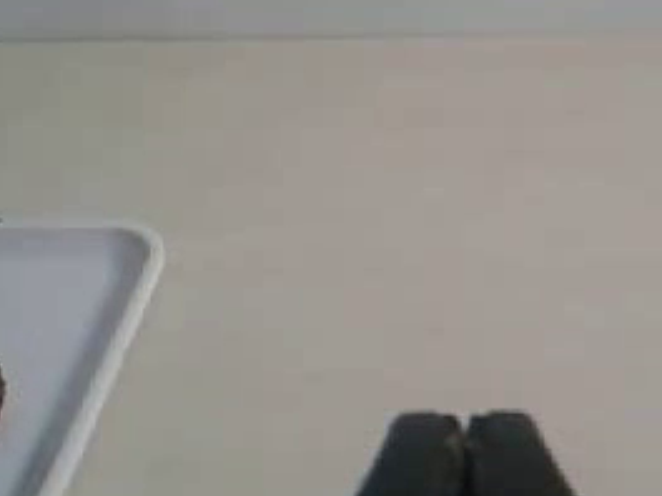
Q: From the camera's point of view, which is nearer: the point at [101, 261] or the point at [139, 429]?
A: The point at [139, 429].
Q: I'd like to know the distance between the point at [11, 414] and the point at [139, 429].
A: 1.8 inches.
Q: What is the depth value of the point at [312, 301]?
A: 19.1 inches.
